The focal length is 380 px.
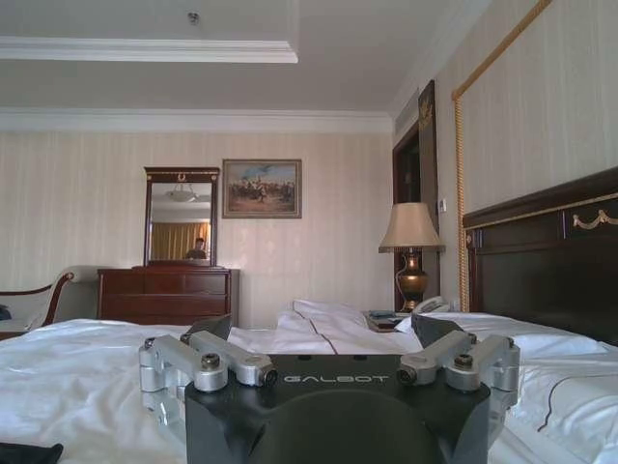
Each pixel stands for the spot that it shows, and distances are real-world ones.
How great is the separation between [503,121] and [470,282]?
0.82 metres

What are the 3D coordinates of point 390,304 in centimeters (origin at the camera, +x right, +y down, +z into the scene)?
(84.8, 70.1, 373.1)

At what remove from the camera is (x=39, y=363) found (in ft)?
3.41

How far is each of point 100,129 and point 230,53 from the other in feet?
5.82

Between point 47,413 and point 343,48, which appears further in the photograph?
point 343,48

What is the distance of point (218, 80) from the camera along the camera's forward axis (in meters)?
3.22

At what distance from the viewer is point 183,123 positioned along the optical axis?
12.589 ft

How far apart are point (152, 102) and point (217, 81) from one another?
0.83 meters

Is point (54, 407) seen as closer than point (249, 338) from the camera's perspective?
Yes

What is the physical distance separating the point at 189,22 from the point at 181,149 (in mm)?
1411

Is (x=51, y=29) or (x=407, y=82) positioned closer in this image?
(x=51, y=29)

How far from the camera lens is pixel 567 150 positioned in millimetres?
1372

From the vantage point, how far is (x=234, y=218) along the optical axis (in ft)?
12.37

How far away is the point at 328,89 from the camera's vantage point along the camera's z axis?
3405mm

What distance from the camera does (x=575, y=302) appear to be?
1273mm

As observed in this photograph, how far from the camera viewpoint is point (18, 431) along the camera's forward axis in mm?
667

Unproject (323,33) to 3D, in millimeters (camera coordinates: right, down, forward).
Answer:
(133, -1376, 2582)

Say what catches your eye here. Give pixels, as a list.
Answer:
- clothes (29, 452)
